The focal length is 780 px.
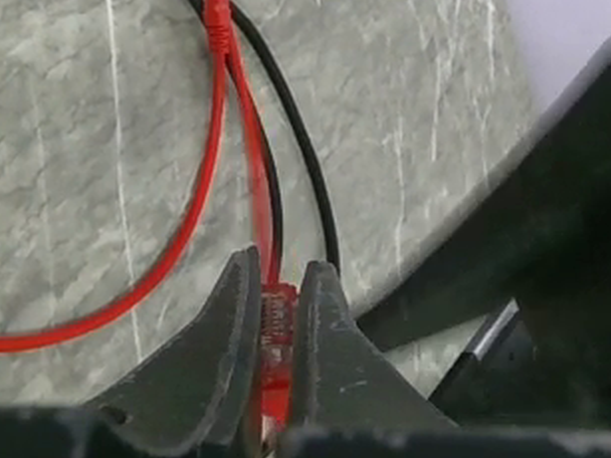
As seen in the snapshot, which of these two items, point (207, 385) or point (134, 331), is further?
point (134, 331)

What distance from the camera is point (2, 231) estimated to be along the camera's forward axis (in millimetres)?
317

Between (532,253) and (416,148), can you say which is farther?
(416,148)

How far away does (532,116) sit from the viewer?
70.1cm

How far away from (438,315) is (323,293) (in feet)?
0.203

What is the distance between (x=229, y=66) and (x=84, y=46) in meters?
0.087

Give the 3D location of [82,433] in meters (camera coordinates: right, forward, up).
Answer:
(-0.011, 0.038, -0.010)

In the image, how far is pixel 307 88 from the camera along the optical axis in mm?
463

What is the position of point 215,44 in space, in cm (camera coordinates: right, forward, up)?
(-4.6, 40.1, 9.6)

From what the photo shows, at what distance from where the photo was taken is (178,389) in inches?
3.39

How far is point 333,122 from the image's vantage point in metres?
0.481

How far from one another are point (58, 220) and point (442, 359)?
12.75 inches

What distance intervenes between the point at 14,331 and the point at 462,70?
412 mm

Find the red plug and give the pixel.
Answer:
(275,333)

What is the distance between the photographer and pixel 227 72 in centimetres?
41.3

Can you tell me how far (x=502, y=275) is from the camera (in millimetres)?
169

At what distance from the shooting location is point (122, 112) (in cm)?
36.2

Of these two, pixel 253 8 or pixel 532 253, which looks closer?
pixel 532 253
